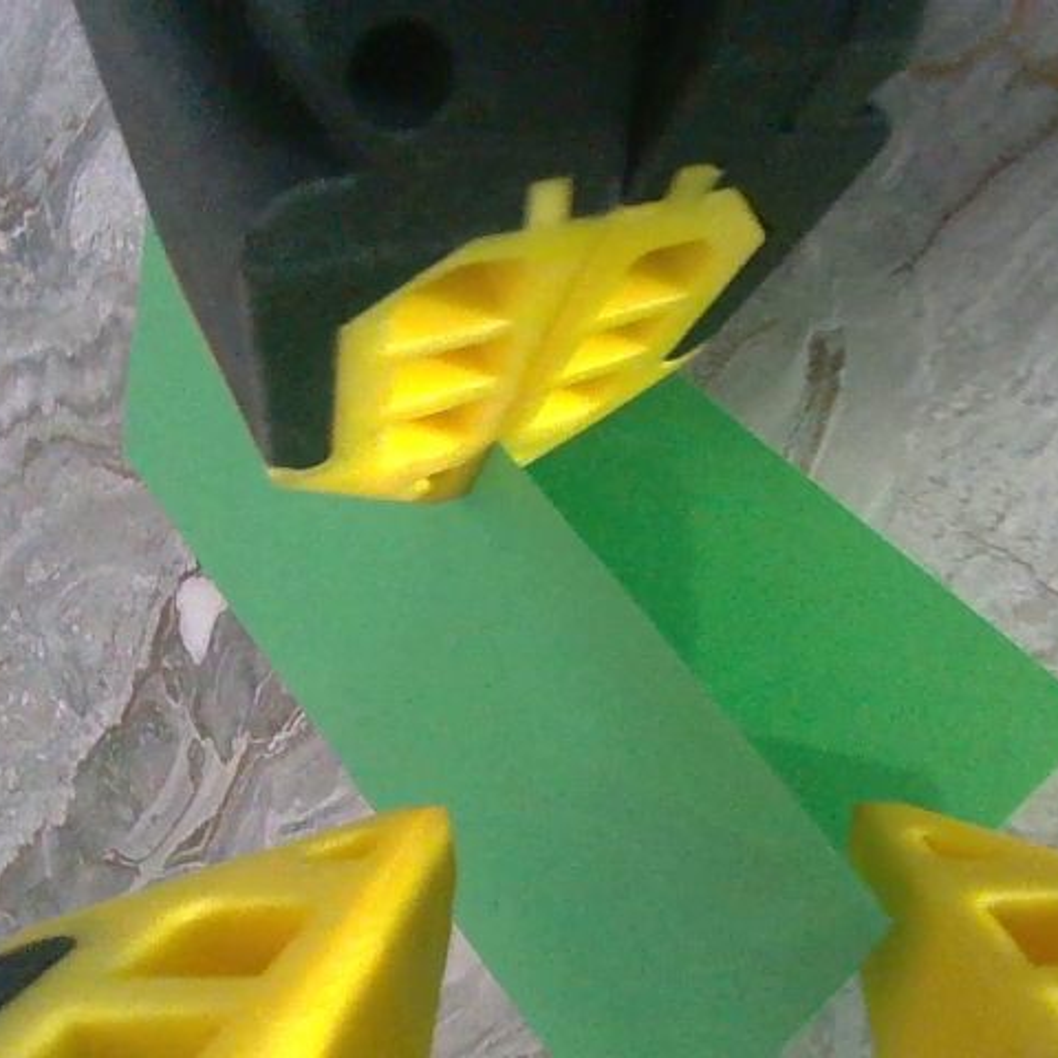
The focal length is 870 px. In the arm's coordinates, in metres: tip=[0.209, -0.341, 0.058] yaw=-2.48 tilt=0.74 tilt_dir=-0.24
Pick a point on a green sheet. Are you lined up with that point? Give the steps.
Green sheet: pixel (876, 693)
Going straight down, the gripper lands at: (779, 796)
Offset right in the picture ≈ 0.018 m
Offset up in the picture ≈ 0.016 m
Picture right, in the arm's axes = (cos(yaw), sin(yaw)) = (cos(-2.48), sin(-2.48)) = (-0.789, -0.614)
Picture up, in the arm's axes = (-sin(yaw), cos(yaw)) = (0.614, -0.789)
Move = offset right × picture right + offset up × picture up = 0.018 × (-0.789, -0.614) + 0.016 × (0.614, -0.789) = (-0.004, -0.024) m
Goal = tip + move = (0.209, -0.341) + (-0.004, -0.024) = (0.205, -0.365) m
Length of the move = √((-0.004)² + (-0.024)²) = 0.024 m
Lined up (within 0.02 m)? 0.024 ≥ 0.02, so no
